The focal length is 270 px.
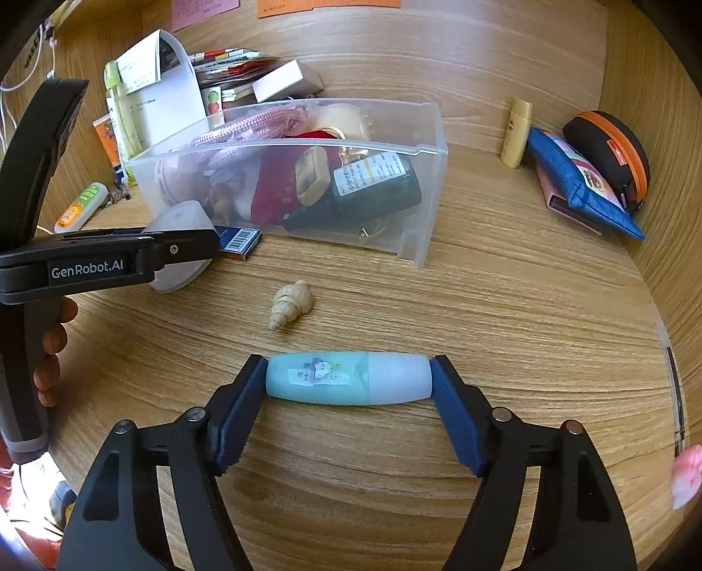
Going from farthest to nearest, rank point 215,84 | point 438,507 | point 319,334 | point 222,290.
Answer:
point 215,84 > point 222,290 > point 319,334 > point 438,507

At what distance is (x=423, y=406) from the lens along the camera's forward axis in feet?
0.366

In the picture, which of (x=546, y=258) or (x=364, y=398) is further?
(x=546, y=258)

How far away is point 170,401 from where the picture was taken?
4.34 inches

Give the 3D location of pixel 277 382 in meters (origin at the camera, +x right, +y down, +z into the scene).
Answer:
(-0.029, 0.038, 0.107)

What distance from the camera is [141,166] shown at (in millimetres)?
159

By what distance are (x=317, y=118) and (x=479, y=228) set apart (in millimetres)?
171

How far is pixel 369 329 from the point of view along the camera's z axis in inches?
5.51

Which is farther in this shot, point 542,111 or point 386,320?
point 542,111

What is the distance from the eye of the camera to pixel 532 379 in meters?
0.115

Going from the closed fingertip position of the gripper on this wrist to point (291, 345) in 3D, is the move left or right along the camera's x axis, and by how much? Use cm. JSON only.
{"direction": "left", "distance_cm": 2.9}

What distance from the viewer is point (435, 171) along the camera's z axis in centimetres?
11.9

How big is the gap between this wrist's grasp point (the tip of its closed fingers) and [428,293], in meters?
0.065

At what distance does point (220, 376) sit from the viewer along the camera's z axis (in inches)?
4.78

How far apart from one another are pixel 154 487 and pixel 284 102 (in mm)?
330

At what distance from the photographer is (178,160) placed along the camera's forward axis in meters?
0.150

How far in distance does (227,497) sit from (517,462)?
10.9 centimetres

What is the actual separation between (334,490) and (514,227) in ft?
0.775

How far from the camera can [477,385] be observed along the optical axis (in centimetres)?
11.6

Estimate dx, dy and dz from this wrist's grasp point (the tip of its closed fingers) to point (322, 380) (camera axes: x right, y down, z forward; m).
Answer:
(-0.011, -0.001, -0.023)

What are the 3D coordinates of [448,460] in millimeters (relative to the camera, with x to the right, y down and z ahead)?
(44, 72, 94)

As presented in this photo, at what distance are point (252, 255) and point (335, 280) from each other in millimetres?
64

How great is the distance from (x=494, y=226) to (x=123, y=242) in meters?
0.250

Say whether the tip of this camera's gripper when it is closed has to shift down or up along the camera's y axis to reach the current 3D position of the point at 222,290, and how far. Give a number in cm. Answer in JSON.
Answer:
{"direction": "up", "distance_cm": 3.8}

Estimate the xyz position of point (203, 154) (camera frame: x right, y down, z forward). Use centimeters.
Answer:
(-9.4, -9.0, 14.3)

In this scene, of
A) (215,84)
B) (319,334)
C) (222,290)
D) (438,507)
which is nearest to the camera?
(438,507)

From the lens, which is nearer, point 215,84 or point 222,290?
point 222,290
